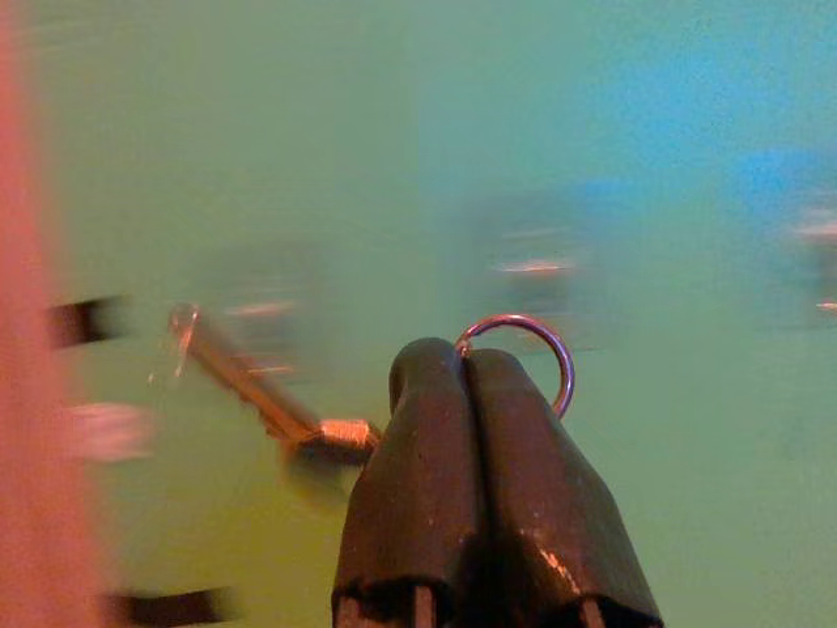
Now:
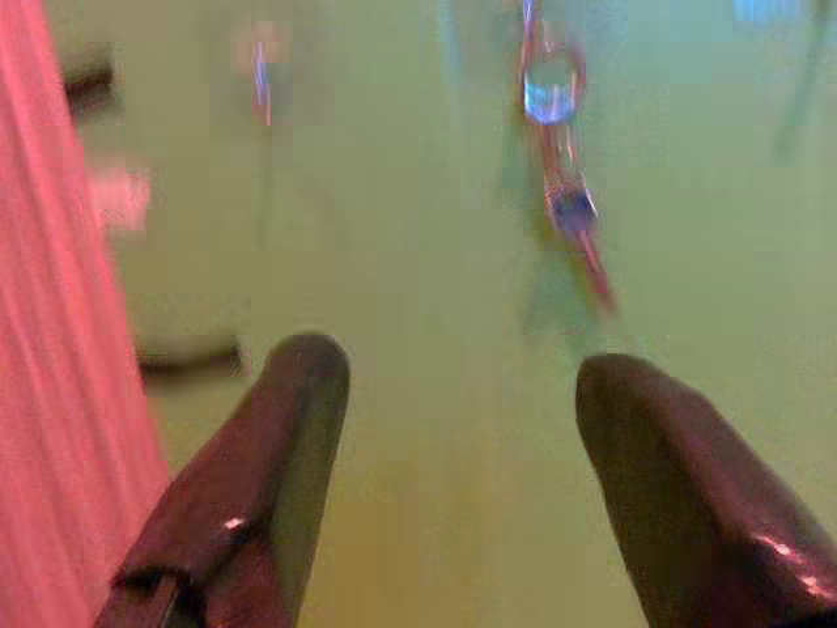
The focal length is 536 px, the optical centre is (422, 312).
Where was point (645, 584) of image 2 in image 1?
on the gripper
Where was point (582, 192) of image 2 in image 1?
[603, 483]
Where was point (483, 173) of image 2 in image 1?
hidden
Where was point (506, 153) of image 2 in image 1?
hidden
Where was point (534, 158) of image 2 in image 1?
hidden
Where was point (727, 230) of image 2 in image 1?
[759, 535]
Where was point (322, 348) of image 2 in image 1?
on the gripper
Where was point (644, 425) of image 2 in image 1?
on the gripper
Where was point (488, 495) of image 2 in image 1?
out of view
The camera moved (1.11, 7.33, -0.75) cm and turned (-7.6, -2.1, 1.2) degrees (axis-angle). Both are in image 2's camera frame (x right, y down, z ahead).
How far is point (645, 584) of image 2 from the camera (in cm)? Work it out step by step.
Same point in image 1: it moves with the camera, so can't triangulate
Depth by eye ≈ 7.7 cm
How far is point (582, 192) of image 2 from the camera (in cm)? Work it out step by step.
Same point in image 1: (603, 483)
Lens distortion: small
Corrected for the turn = (603, 483) rotated by (7.6, 2.1, -1.2) degrees = (622, 405)
Shift in y = 405 - 192 = 213 px
Pixels from centre = 405 - 312 = 93 px
Depth = (focal length × move down - pixels from centre × move ahead) / shift = (536 × 7.33 - 93 × (-0.75)) / 213 = (3928.88 - (-69.75)) / 213 = 3998.63 / 213 = 18.8 cm
